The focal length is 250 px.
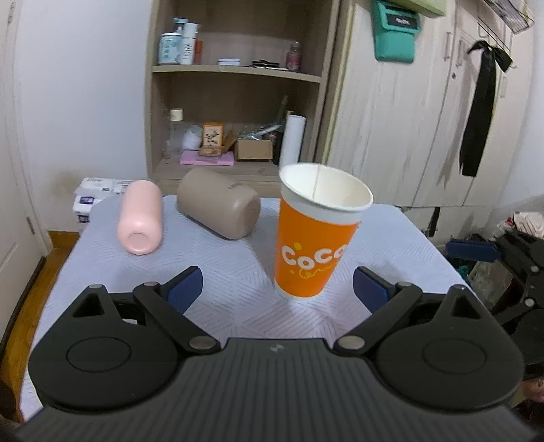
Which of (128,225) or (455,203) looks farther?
(455,203)

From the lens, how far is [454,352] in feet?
0.151

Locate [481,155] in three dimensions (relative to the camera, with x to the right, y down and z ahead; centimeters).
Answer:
(67.8, -18.5, 60.9)

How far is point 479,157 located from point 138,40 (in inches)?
50.70

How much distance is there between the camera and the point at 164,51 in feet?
1.665

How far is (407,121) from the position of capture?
0.650 m

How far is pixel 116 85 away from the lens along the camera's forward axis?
77.1 cm

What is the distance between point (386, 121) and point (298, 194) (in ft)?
1.943

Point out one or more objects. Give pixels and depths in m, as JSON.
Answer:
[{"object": "tan cup", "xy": [218, 202], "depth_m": 0.311}, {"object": "table", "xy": [221, 289], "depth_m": 0.267}, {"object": "pink cup", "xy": [141, 216], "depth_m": 0.268}, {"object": "orange paper cup", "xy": [315, 235], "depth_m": 0.208}]

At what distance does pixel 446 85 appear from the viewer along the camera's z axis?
1.964 feet

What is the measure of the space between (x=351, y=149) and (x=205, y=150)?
0.445 m

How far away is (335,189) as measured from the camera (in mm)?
256

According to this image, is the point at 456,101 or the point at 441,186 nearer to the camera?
the point at 456,101

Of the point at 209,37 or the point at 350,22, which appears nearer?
the point at 350,22

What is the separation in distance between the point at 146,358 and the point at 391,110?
2.476 ft

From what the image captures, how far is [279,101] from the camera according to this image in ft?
2.894

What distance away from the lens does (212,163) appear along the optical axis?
29.77 inches

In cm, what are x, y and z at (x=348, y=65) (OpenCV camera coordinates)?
(18.5, -36.9, 54.5)
